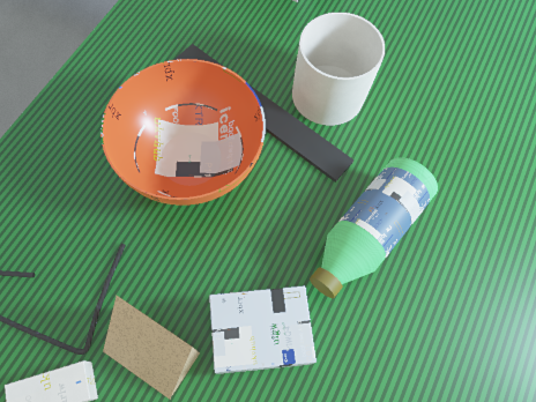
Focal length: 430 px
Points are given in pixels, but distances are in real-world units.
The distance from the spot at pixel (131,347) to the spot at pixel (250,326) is 11 cm.
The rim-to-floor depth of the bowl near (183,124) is 7 cm.
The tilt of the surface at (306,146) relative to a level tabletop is 0°.
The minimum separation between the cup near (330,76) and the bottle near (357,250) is 8 cm.
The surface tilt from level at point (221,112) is 46°.
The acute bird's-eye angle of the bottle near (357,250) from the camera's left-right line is 50°.
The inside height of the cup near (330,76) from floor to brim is 8 cm.
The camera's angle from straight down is 24°.
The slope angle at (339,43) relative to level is 90°.
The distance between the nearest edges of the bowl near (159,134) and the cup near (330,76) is 6 cm.
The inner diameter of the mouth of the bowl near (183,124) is 16 cm.
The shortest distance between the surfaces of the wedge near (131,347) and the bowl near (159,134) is 10 cm.
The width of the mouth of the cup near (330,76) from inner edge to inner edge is 9 cm.
